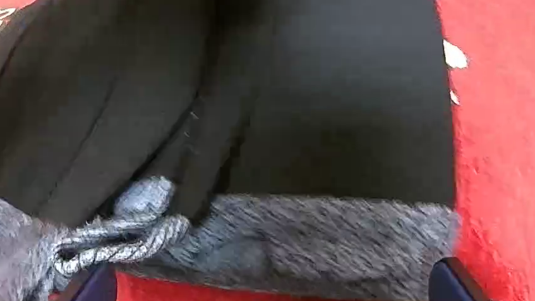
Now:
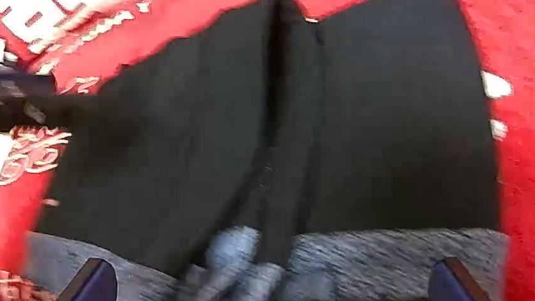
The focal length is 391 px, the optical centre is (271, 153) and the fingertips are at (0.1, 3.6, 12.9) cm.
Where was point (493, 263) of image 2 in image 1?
[448, 245]
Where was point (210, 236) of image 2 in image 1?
[121, 188]
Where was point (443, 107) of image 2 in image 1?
[397, 69]
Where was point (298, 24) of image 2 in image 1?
out of view
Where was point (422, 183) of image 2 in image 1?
[374, 150]
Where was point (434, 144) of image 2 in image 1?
[386, 108]
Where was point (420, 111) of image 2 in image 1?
[376, 71]
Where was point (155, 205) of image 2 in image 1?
[57, 151]
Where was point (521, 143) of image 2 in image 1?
[477, 121]
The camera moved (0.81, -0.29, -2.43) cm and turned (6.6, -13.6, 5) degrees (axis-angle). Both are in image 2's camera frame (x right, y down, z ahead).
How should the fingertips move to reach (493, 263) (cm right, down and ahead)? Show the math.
Match in image 1: (448, 245)
Lens distortion: too large to triangulate
Depth ≈ 12.4 cm
Right of the camera ≈ 8.2 cm
Down from the camera ≈ 4.1 cm
From the fingertips = (right, down, depth) − fingertips = (8.2, 4.1, 12.4) − (0.1, 3.6, 12.9) = (8.1, 0.5, -0.5) cm
If I closed now, would that point be between the fingertips? no
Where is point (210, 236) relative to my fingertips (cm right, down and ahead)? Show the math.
Match in image 1: (121, 188)
Lens distortion: too large to triangulate
Depth ≈ 16.6 cm
Right of the camera = (x − centre x) × depth ÷ focal length = (210 − 271) × 16.6 ÷ 391 = -2.6 cm
Down from the camera = (y − centre y) × depth ÷ focal length = (236 − 153) × 16.6 ÷ 391 = 3.5 cm
From the fingertips = (right, down, depth) − fingertips = (-2.6, 3.5, 16.6) − (0.1, 3.6, 12.9) = (-2.7, -0.1, 3.7) cm
If I closed now, would that point be between the fingertips? no
